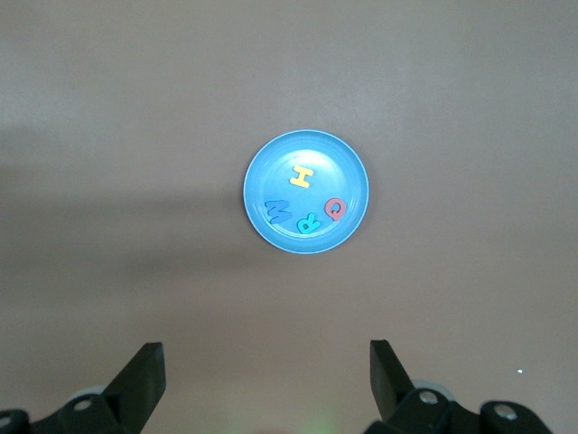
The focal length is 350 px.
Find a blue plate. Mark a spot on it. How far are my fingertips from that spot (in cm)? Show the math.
Where the fingertips would meet: pixel (267, 345), depth ≈ 16.4 cm
Blue plate: pixel (305, 190), depth ≈ 56.8 cm
Forward = object depth - fingertip depth = 56.8 - 16.4 = 40.4 cm
Right of the fingertips ≈ 3.5 cm
Down from the fingertips ≈ -10.5 cm
Distance = √(forward² + right² + down²) = √(40.4² + 3.5² + (-10.5)²) = 41.9 cm
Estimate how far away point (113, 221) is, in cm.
57.7
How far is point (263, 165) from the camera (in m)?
0.555
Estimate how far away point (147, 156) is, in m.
0.557
